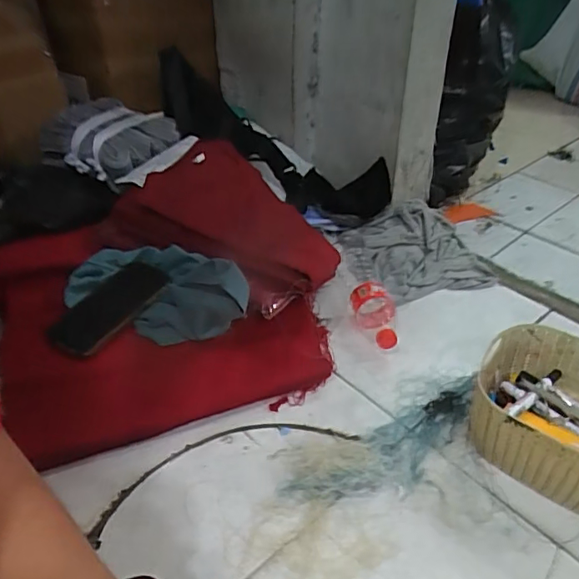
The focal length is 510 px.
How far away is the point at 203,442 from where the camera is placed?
2.198ft

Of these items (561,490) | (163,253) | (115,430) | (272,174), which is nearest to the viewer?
(561,490)

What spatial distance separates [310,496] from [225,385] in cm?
18.9

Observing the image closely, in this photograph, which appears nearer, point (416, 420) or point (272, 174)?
point (416, 420)

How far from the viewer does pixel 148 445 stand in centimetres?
65.8

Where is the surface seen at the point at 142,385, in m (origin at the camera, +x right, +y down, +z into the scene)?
(-0.192, 0.125, 0.671)

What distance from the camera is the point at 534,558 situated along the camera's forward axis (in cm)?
55.7

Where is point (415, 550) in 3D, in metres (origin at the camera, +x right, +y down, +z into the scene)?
(0.138, 0.286, 0.563)

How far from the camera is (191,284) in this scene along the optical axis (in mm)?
676

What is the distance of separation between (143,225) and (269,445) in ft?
1.269

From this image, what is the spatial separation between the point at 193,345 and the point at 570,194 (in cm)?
117.3

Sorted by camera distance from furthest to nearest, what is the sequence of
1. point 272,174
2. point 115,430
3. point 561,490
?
point 272,174 → point 115,430 → point 561,490

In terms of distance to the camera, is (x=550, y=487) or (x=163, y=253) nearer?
(x=550, y=487)

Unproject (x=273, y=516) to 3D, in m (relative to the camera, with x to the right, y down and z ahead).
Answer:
(-0.019, 0.262, 0.593)

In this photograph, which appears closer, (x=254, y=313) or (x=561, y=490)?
(x=561, y=490)

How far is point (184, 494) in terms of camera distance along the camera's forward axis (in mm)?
616

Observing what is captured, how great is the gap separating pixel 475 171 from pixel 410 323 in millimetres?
774

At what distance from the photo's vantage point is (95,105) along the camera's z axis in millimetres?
1105

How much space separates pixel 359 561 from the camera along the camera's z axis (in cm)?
55.2

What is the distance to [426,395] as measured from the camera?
726mm

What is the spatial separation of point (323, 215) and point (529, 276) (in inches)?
19.02

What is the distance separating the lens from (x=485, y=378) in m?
0.662

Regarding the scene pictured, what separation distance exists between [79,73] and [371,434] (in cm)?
96.0
